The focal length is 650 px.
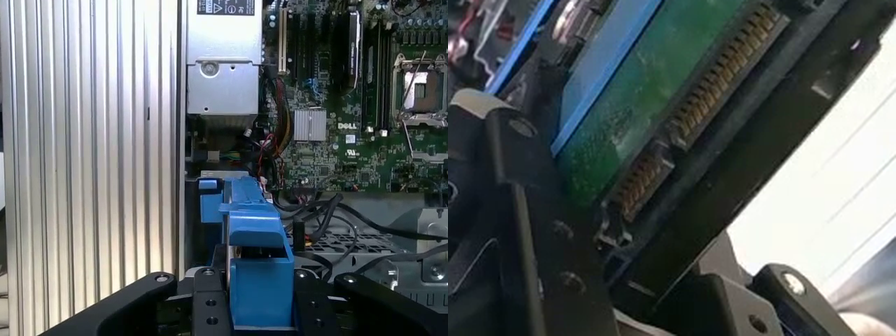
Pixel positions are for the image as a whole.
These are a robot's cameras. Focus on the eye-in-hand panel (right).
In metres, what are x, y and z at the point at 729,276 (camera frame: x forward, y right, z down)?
(0.120, 0.010, 0.019)

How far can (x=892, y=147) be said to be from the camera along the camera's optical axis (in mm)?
485

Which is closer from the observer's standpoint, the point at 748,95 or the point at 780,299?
the point at 748,95

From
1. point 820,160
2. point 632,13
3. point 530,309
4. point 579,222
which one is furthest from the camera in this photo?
point 820,160

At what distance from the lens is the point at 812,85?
0.314ft

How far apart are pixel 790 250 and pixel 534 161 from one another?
17.32 inches

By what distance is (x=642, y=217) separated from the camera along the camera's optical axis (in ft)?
0.35

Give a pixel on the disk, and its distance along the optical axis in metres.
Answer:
(686,74), 0.102 metres

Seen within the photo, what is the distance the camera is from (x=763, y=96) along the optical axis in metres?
0.10

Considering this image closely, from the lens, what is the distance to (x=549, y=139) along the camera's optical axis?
5.03 inches

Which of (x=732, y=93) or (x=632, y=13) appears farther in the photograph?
(x=632, y=13)

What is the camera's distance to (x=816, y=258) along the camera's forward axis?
536 mm

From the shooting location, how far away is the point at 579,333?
0.248 feet

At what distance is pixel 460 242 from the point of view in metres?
0.11

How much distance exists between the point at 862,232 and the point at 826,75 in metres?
0.45

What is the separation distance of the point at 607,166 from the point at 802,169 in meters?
0.39

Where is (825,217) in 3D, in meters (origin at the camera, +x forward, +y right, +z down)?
(0.512, 0.113, 0.037)

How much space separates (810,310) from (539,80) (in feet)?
0.25
